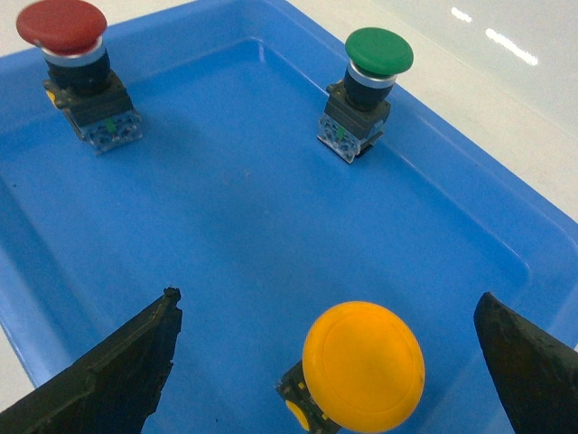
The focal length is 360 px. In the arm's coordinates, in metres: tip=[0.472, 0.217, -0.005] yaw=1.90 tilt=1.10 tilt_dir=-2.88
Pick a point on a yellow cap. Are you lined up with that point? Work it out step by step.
Yellow cap: pixel (364, 368)
Going straight down, the gripper lands at: (315, 323)
Gap right in the image ≈ 0.014 m
Gap up in the image ≈ -0.013 m
Image right, in the arm's axes = (cos(yaw), sin(yaw)) = (cos(1.90), sin(1.90)) = (-0.323, 0.946)
Image up, in the arm's axes = (-sin(yaw), cos(yaw)) = (-0.946, -0.323)
Move = gap right * image right + gap up * image up = 0.014 * (-0.323, 0.946) + (-0.013) * (-0.946, -0.323) = (0.008, 0.017) m
New position = tip + move = (0.472, 0.217) + (0.008, 0.017) = (0.480, 0.234) m
Length of the move = sqrt(0.008^2 + 0.017^2) = 0.019 m
Lined up (within 0.02 m)? 0.019 < 0.02, so yes
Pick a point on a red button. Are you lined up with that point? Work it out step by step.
Red button: pixel (67, 27)
Going straight down, the gripper lands at: (315, 323)
Gap right in the image ≈ -0.117 m
Gap up in the image ≈ 0.131 m
Image right, in the arm's axes = (cos(yaw), sin(yaw)) = (cos(1.90), sin(1.90)) = (-0.323, 0.946)
Image up, in the arm's axes = (-sin(yaw), cos(yaw)) = (-0.946, -0.323)
Move = gap right * image right + gap up * image up = -0.117 * (-0.323, 0.946) + 0.131 * (-0.946, -0.323) = (-0.086, -0.153) m
New position = tip + move = (0.472, 0.217) + (-0.086, -0.153) = (0.386, 0.064) m
Length of the move = sqrt((-0.086)^2 + (-0.153)^2) = 0.176 m
Lined up (within 0.02 m)? 0.176 >= 0.02, so no
